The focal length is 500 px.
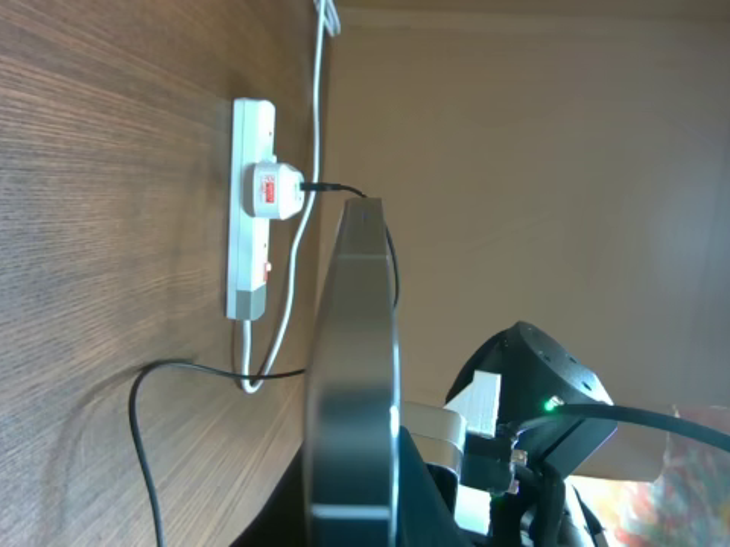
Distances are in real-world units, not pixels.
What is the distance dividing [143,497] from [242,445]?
0.212 meters

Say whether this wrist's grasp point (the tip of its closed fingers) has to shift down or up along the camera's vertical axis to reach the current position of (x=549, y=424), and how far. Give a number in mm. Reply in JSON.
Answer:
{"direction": "down", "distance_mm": 39}

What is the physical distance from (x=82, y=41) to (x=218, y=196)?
0.604 ft

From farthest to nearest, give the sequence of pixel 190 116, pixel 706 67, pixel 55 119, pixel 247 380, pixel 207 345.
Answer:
1. pixel 706 67
2. pixel 247 380
3. pixel 207 345
4. pixel 190 116
5. pixel 55 119

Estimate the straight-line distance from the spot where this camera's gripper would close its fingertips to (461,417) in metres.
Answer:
0.087

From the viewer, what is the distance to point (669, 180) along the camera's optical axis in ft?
2.566

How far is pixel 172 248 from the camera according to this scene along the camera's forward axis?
0.348 metres

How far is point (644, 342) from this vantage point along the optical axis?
2.747 ft

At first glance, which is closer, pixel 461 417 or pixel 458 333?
pixel 461 417

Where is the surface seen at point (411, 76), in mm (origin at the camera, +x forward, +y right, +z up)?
(769, 72, 307)

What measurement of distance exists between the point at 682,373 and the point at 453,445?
0.864m

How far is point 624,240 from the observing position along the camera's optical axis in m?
0.804

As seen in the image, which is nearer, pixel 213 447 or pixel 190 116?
pixel 190 116

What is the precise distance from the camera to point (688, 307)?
0.822 metres

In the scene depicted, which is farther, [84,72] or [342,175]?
[342,175]

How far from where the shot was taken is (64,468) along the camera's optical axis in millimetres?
255

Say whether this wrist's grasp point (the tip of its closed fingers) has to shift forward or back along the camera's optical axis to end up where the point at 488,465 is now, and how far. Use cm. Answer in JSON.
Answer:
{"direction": "forward", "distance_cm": 7.8}

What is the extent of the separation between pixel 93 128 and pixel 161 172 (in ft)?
0.237

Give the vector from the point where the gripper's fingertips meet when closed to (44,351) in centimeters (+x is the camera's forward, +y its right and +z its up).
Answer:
(13.9, -15.2, -0.4)

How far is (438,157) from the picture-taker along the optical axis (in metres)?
0.792

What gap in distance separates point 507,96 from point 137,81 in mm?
619

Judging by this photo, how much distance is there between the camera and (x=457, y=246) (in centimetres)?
81.9

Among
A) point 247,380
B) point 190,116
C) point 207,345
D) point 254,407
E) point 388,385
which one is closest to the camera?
point 388,385

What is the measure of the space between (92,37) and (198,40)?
0.399 ft

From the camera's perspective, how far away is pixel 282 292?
0.651 meters

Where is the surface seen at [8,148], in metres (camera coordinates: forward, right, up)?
(0.203, -0.149, 0.052)

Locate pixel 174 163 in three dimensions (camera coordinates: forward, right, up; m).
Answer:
(0.340, -0.132, 0.076)
